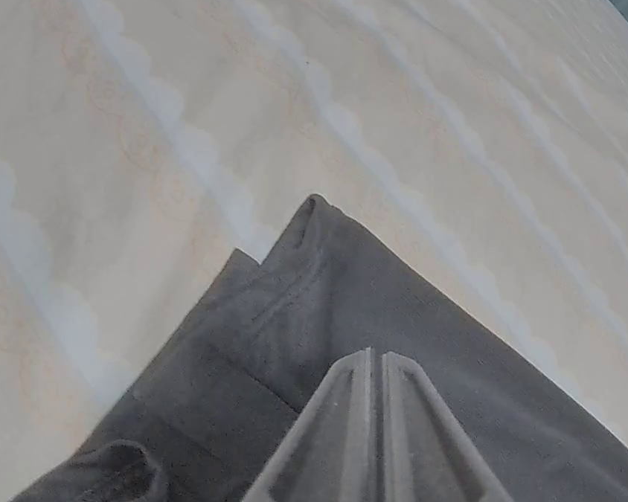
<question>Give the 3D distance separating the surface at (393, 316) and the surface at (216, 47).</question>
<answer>156 millimetres.</answer>
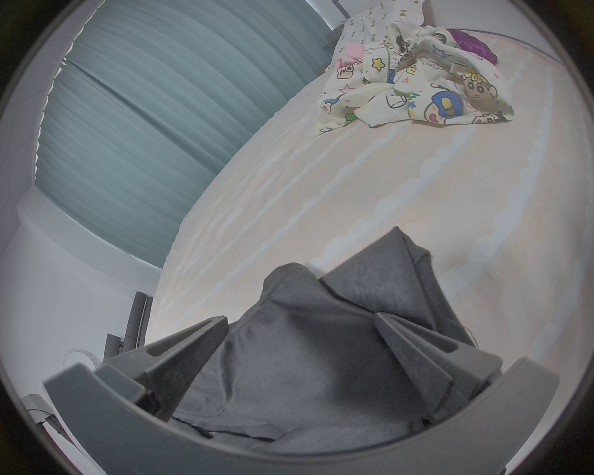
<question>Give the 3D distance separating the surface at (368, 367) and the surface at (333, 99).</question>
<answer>313 millimetres.</answer>
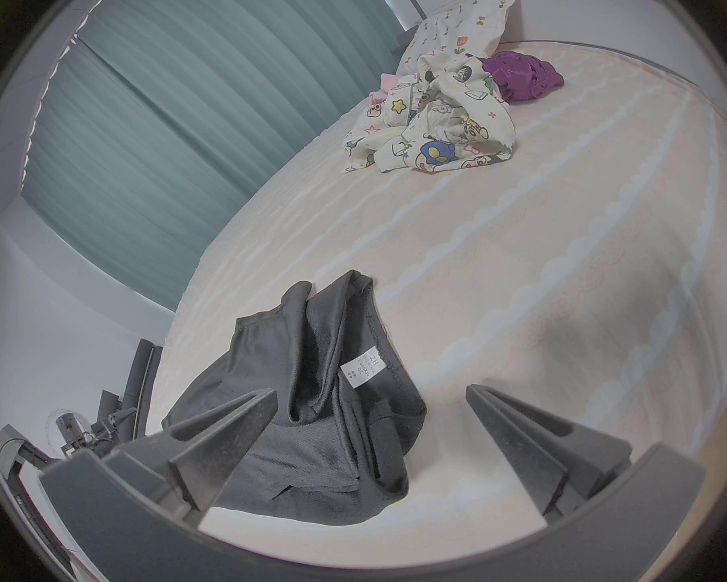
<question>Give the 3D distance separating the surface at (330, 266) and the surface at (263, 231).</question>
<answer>353 millimetres.</answer>
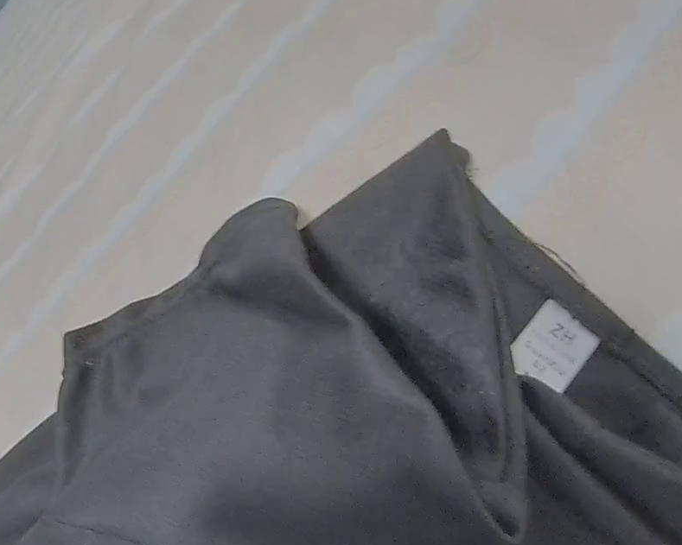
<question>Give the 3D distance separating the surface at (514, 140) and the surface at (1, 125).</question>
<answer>515 millimetres.</answer>
